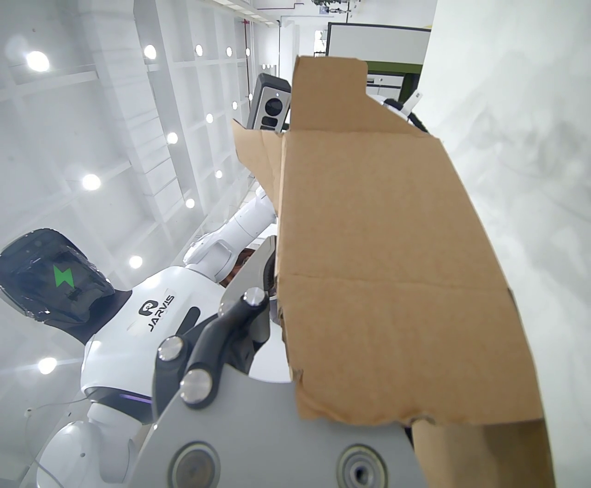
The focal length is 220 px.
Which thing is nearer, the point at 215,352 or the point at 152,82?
the point at 215,352

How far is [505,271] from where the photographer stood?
0.237m

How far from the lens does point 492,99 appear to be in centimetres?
26.9

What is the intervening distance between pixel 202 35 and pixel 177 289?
6.506 metres

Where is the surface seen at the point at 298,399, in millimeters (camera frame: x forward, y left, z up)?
(53, -2, -42)

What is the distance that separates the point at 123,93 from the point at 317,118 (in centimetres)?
511.4

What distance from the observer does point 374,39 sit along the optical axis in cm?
131.8

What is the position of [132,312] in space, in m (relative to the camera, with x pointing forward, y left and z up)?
(0.397, 0.299, -0.152)

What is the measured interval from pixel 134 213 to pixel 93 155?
118.5 cm

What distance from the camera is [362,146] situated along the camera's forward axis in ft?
0.354

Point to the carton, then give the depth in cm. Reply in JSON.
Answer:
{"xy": [383, 230], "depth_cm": 8.1}

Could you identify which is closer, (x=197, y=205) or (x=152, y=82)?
(x=152, y=82)

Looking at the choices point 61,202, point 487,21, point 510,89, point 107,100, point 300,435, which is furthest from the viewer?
point 107,100

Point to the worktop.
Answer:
[530, 138]

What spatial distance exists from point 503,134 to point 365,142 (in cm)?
27.3

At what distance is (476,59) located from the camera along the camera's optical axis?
0.971 feet

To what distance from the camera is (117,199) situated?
391.1 centimetres

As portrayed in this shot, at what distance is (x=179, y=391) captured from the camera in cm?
5.7

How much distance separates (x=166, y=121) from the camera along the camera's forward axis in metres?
4.482
